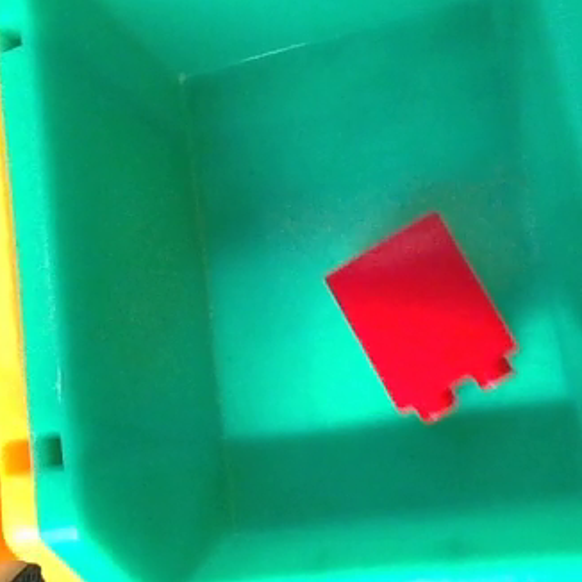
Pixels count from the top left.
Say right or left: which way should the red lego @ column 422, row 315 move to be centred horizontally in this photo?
left
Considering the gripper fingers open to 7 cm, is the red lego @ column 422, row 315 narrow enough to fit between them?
yes
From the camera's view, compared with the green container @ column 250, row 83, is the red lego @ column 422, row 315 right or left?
right
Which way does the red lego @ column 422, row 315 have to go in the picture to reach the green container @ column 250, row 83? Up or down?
up
